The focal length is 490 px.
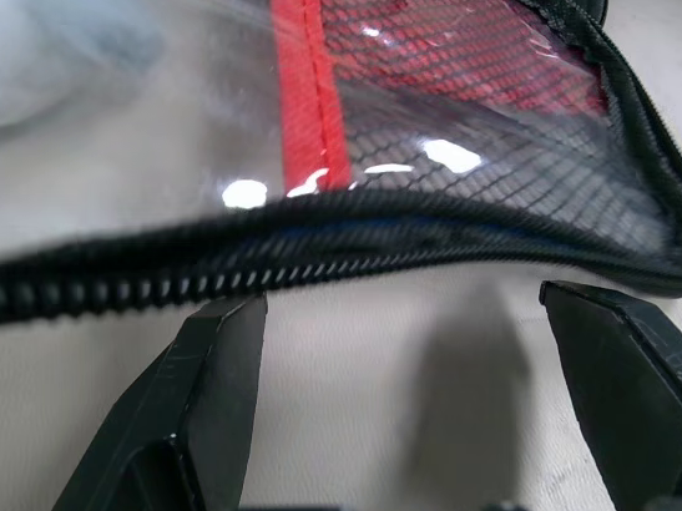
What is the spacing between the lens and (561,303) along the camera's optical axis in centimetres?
9.4

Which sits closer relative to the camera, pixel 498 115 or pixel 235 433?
pixel 235 433

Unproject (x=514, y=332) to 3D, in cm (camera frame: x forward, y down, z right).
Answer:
(11.3, 1.8, 4.0)

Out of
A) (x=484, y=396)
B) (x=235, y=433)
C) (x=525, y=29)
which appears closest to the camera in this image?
(x=235, y=433)

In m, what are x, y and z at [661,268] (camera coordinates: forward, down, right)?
(0.114, 0.003, 0.077)

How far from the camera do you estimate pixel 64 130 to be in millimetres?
121

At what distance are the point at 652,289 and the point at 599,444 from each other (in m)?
0.057

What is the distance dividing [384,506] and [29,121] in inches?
4.72

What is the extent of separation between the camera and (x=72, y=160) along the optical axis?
4.67 inches

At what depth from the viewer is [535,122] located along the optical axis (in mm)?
137

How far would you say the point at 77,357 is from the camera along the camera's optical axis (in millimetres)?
97

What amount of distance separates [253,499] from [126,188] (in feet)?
0.243

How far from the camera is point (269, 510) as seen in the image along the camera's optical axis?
5.3cm

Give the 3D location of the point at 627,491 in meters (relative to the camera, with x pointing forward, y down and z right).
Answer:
(0.072, 0.035, 0.043)

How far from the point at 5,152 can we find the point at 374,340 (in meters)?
0.097

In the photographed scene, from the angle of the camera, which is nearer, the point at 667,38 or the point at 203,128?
the point at 203,128

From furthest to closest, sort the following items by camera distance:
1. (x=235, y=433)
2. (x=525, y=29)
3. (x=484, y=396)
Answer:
(x=525, y=29)
(x=484, y=396)
(x=235, y=433)

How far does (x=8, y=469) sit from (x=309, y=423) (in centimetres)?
5.3

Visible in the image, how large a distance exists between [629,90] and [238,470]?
0.499ft

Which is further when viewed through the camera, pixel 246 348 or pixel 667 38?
pixel 667 38

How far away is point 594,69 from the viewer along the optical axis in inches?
6.14

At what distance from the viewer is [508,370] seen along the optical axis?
0.359 ft

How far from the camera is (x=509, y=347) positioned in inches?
4.40
